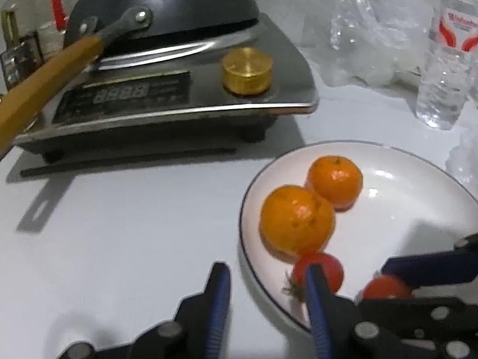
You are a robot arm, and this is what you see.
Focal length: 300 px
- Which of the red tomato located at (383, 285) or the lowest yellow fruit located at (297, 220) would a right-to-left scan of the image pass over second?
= the lowest yellow fruit
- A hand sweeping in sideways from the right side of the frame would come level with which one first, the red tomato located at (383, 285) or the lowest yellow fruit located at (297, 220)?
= the red tomato
